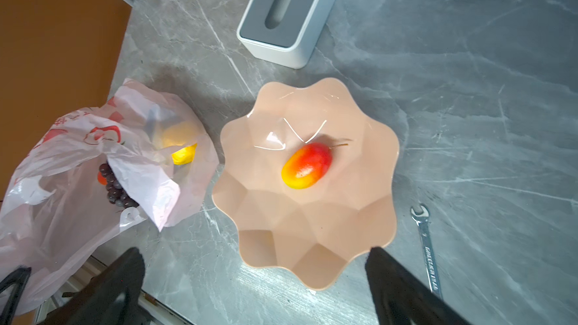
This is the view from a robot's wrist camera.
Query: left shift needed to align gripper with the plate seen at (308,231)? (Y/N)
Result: N.
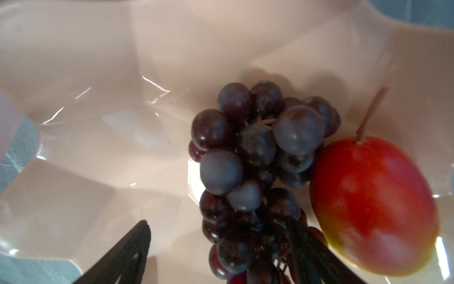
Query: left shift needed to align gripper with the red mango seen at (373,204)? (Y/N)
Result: N.
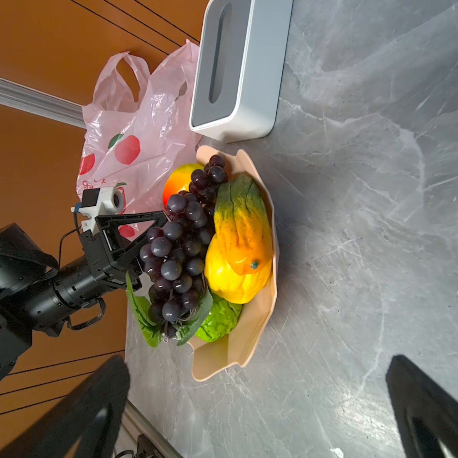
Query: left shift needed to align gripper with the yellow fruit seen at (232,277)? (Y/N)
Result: Y.
